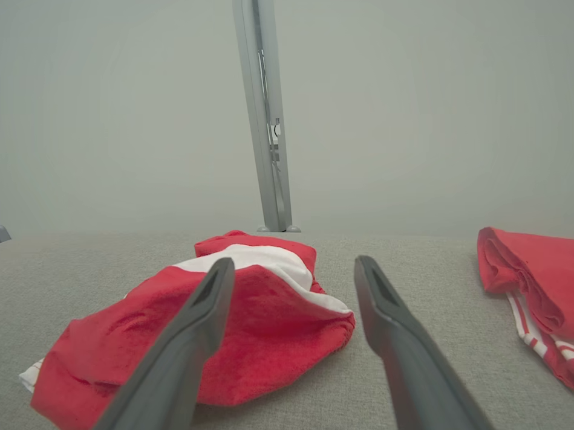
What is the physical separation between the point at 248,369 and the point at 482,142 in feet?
2.04

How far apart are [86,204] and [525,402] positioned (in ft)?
3.32

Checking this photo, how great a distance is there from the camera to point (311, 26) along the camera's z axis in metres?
0.57

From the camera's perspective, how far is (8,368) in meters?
0.24

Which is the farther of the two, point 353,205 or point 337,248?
point 353,205

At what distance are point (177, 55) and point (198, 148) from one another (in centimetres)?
20.3

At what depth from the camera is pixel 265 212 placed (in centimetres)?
76.7

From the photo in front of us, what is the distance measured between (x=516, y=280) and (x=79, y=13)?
35.60 inches

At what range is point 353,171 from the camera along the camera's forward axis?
26.44 inches

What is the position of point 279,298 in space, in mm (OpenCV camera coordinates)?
(-4, 52, 186)

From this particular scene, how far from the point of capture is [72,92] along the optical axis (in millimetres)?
717

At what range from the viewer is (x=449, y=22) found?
0.52 metres

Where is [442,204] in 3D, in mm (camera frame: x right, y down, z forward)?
(343, -22, 654)

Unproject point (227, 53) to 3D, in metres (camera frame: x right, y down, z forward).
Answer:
(-0.124, -0.335, 0.617)

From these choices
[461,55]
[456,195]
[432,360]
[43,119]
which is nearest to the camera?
[432,360]

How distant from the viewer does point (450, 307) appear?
0.27m

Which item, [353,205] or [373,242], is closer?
[373,242]

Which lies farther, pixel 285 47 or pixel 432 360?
pixel 285 47

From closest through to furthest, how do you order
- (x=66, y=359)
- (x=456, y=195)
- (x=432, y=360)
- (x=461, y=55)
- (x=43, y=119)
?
(x=432, y=360) < (x=66, y=359) < (x=461, y=55) < (x=456, y=195) < (x=43, y=119)

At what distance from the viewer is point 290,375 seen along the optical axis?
0.624 feet

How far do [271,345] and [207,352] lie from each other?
130 mm

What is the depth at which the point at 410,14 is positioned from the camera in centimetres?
52.7

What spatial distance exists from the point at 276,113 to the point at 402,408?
65.0 cm
